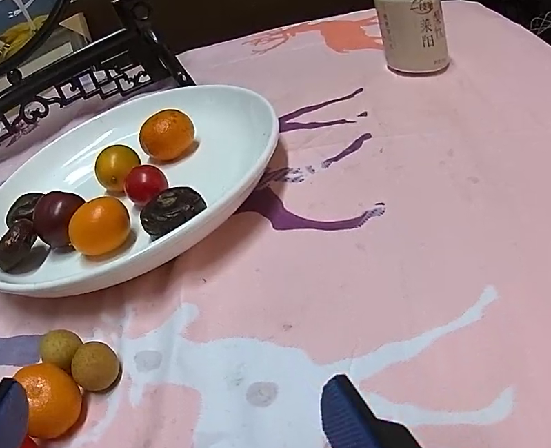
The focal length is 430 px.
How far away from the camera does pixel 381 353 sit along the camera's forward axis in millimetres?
174

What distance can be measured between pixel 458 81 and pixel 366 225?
0.210m

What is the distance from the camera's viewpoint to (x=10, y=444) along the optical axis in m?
0.084

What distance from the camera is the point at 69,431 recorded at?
0.556 feet

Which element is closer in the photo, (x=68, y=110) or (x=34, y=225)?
(x=34, y=225)

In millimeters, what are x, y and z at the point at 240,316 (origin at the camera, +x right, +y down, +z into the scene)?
(-17, 46, 207)

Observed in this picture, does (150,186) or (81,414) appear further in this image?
(150,186)

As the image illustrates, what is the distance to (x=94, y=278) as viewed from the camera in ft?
0.666

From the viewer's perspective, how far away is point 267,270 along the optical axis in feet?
0.745

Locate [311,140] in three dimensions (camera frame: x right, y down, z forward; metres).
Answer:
(0.028, -0.063, 0.317)

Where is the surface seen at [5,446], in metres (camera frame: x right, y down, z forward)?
(-0.066, 0.056, 0.080)

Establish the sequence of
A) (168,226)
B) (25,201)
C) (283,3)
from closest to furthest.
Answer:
(168,226) → (25,201) → (283,3)

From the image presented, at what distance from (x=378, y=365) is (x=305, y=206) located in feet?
0.391

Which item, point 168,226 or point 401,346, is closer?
point 401,346

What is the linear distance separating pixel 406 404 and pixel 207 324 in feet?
0.346

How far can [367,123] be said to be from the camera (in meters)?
0.319

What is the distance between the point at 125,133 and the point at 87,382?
0.277m

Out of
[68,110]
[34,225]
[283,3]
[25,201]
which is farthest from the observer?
[283,3]

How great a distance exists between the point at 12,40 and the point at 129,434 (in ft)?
1.562

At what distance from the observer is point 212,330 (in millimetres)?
203

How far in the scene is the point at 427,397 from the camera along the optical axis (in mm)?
153

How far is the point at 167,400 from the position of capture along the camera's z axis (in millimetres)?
176

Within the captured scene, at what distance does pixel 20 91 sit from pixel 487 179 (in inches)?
19.87
